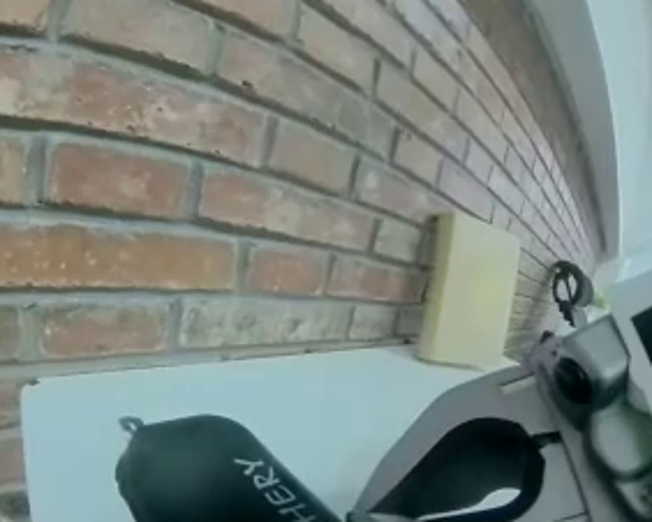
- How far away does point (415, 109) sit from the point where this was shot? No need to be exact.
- 0.47 meters
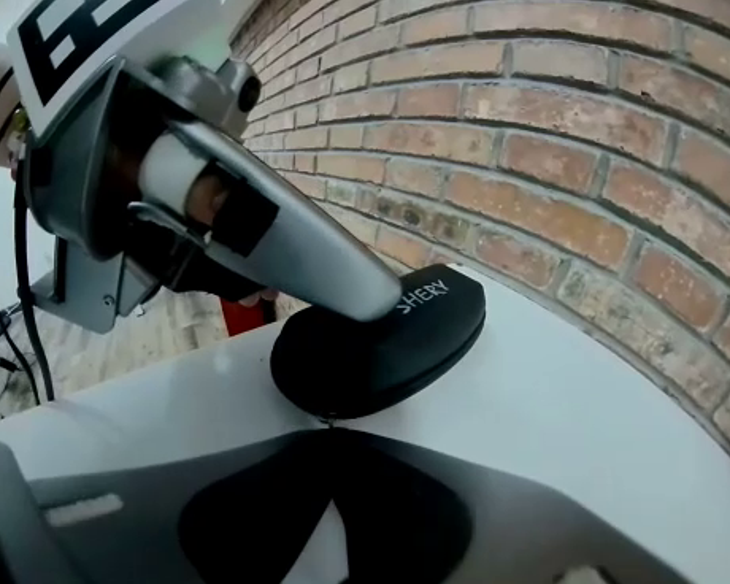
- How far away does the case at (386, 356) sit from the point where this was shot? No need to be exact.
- 0.10 meters
